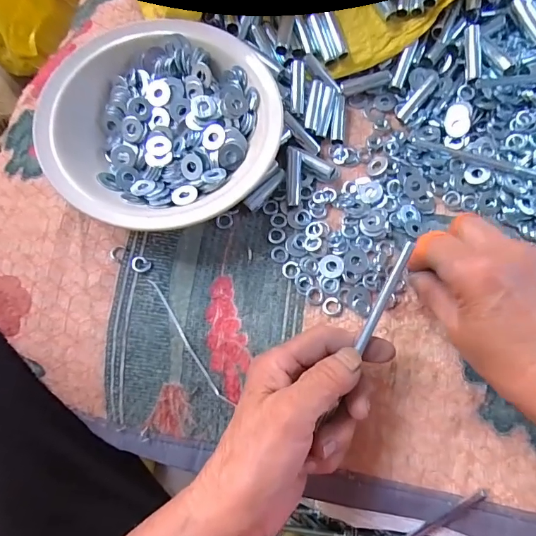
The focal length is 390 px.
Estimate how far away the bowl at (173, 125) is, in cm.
30.2
